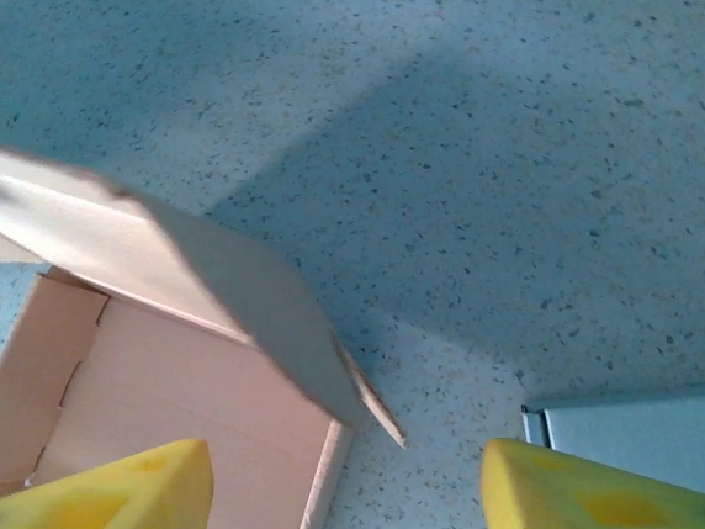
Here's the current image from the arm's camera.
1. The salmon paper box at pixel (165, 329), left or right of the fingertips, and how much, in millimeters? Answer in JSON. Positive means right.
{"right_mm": -88}
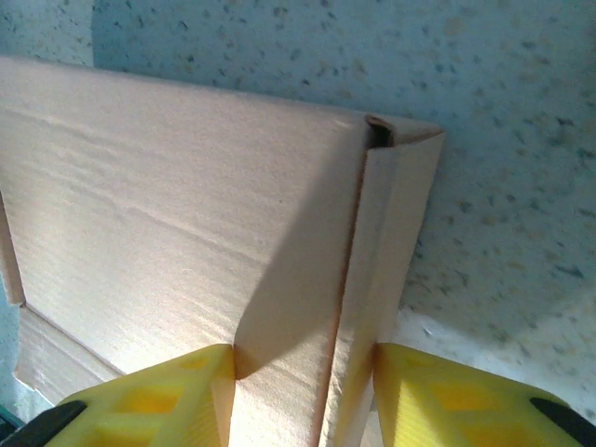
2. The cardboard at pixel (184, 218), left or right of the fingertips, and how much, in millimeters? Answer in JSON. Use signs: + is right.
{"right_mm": -30}
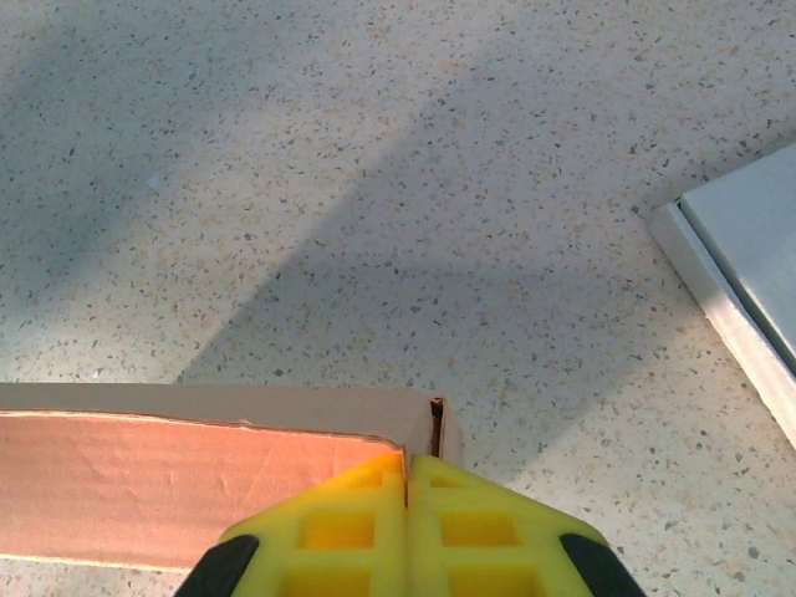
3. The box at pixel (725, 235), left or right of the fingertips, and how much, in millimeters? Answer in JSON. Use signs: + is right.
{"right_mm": 120}
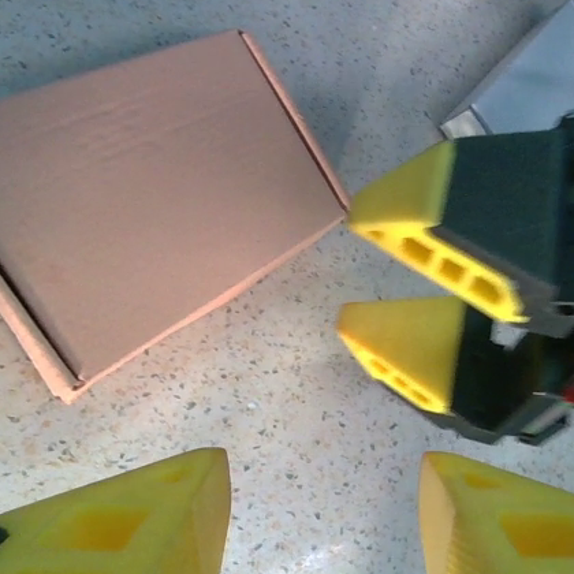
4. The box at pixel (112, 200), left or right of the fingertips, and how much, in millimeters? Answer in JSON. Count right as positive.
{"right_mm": -80}
